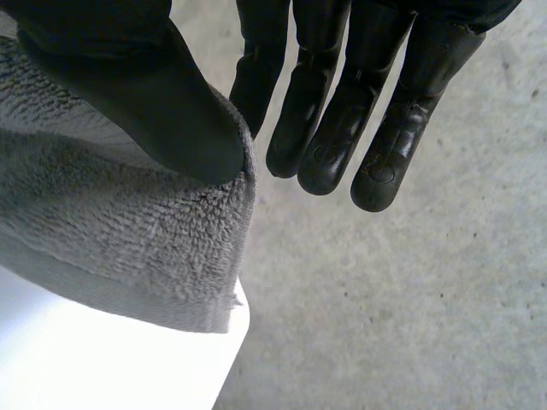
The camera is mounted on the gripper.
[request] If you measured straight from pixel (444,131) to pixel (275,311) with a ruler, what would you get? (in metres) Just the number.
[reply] 0.486
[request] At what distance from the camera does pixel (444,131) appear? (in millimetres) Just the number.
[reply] 570
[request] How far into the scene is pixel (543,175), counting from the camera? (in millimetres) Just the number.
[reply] 554
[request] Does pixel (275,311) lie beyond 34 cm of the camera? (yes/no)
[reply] yes
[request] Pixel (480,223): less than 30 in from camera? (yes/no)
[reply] yes
